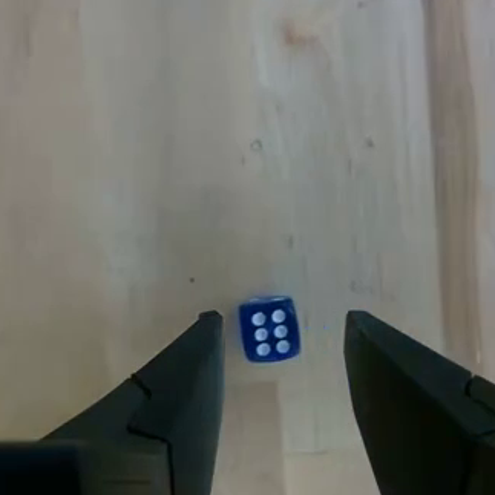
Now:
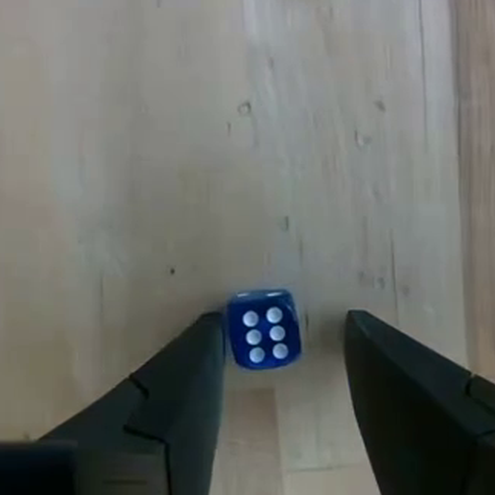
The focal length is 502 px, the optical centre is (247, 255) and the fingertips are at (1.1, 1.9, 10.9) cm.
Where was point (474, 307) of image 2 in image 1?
[449, 312]
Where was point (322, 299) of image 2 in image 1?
[320, 304]
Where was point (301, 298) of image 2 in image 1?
[301, 302]
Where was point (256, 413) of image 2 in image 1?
[261, 403]
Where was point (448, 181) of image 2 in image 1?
[426, 208]
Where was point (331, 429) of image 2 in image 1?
[328, 417]
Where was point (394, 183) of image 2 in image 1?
[382, 207]
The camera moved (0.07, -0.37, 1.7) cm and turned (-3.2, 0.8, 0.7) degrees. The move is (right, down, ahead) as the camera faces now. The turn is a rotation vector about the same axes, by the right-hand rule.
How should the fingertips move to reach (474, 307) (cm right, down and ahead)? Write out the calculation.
Same point in image 1: (449, 312)
Lens distortion: small
Without the rotation = (449, 312) rotated by (3.2, -0.8, -0.7) degrees = (440, 281)
Disparity in x = 440 - 474 = -34 px
Pixels from centre = 440 - 247 = 193 px
Depth = (focal length * move right - pixels from centre * move ahead) / disparity = (502 * 0.07 - 193 * 1.7) / (-34) = (35.14 - 328.1) / (-34) = -292.96 / (-34) = 8.6 cm
Right of the camera = (x - centre x) * depth / focal length = (474 - 247) * 8.6 / 502 = 3.9 cm
Down from the camera = (y - centre y) * depth / focal length = (307 - 255) * 8.6 / 502 = 0.9 cm
Offset = (right, down, depth) - fingertips = (3.9, 0.9, 8.6) - (1.1, 1.9, 10.9) = (2.8, -1.0, -2.3) cm
Between the fingers? maybe
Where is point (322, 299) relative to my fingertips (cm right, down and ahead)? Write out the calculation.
Same point in image 1: (320, 304)
Lens distortion: small
Without the rotation = (320, 304) rotated by (3.2, -0.8, -0.7) degrees = (313, 275)
Disparity in y = 275 - 299 = -24 px
Pixels from centre = 275 - 255 = 20 px
Depth = (focal length * move down - pixels from centre * move ahead) / disparity = (502 * (-0.37) - 20 * 1.7) / (-24) = (-185.74 - 34) / (-24) = -219.74 / (-24) = 9.2 cm
Right of the camera = (x - centre x) * depth / focal length = (322 - 247) * 9.2 / 502 = 1.4 cm
Down from the camera = (y - centre y) * depth / focal length = (299 - 255) * 9.2 / 502 = 0.8 cm
Offset = (right, down, depth) - fingertips = (1.4, 0.8, 9.2) - (1.1, 1.9, 10.9) = (0.3, -1.1, -1.7) cm
Between the fingers? maybe
